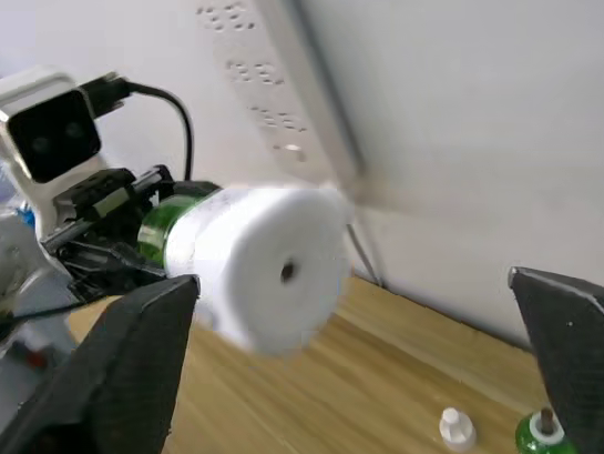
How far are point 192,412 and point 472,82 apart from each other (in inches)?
16.85

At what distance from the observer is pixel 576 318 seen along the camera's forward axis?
76 millimetres

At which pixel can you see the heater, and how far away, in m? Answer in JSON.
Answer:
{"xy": [269, 264], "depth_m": 0.141}

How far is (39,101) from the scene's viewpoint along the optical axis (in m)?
0.205

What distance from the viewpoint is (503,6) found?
206mm

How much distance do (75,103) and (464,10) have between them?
203mm

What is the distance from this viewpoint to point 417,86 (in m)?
0.275

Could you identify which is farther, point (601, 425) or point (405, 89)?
point (405, 89)

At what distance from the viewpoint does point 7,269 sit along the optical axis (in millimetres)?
284

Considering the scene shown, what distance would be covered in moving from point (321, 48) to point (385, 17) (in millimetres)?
50

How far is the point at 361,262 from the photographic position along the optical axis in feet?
1.608

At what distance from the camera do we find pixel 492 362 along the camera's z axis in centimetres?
37.1

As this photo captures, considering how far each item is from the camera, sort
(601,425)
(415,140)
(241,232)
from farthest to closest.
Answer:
(415,140) > (241,232) > (601,425)

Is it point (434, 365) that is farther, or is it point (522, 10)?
point (434, 365)

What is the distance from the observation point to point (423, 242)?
382 millimetres

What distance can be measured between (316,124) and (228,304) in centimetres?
20.6

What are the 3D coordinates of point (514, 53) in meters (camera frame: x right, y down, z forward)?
(0.108, -0.088, 0.217)

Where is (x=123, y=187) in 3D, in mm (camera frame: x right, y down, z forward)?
(-92, -20, 227)
